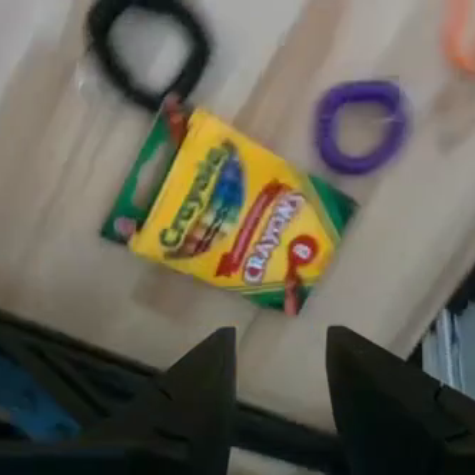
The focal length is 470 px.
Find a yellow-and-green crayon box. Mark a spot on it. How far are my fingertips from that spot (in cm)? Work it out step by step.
Where the fingertips would meet: at (285, 343), depth ≈ 11.0 cm
Yellow-and-green crayon box: at (243, 221), depth ≈ 22.2 cm
Ahead = object depth − fingertip depth = 22.2 − 11.0 = 11.2 cm
Right of the fingertips ≈ -1.0 cm
Down from the fingertips ≈ -3.9 cm
Total distance = √(ahead² + right² + down²) = √(11.2² + (-1.0)² + (-3.9)²) = 11.9 cm
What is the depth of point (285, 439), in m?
0.282
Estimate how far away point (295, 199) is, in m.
0.228
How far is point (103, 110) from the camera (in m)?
0.197
